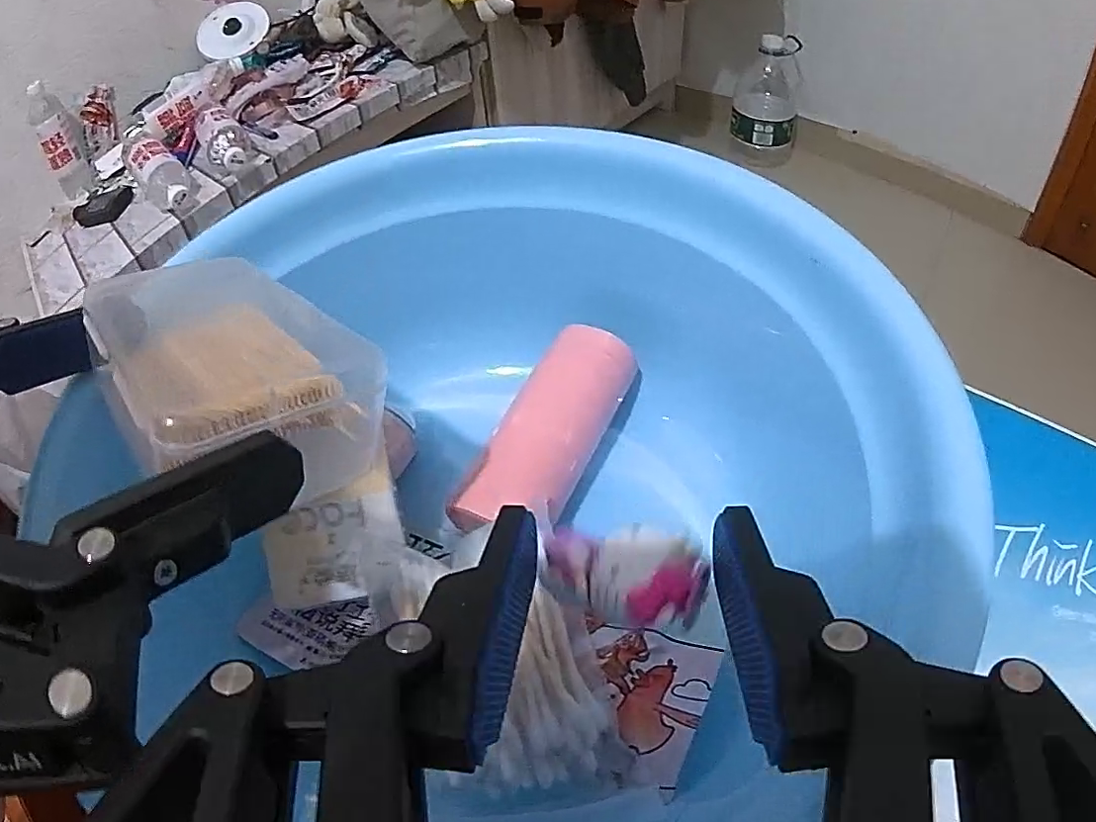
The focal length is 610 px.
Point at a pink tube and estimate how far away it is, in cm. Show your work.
Position in the image: (558, 418)
Endpoints: (506, 413), (587, 463)
Size in pixels = sqrt((587 - 506)^2 + (463 - 413)^2) = 95 px
Actual size ≈ 3.3 cm
Depth = focal length * actual size / size in pixels = 610 * 3.3 / 95 = 21.2 cm
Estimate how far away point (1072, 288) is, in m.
1.137
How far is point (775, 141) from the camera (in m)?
1.354
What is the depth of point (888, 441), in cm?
14.1
